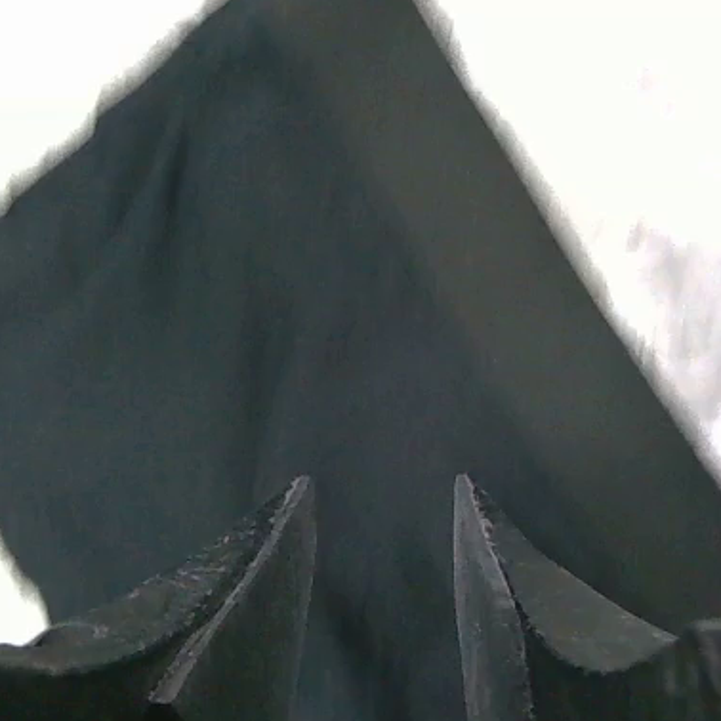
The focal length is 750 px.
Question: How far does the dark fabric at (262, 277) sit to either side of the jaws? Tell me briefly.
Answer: Close to 0.038 meters left.

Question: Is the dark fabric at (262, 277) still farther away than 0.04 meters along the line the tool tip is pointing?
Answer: yep

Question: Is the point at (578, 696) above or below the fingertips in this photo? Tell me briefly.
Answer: In the photo, the point at (578, 696) is below the fingertips.

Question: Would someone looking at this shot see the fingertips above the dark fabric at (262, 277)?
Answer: Nope.

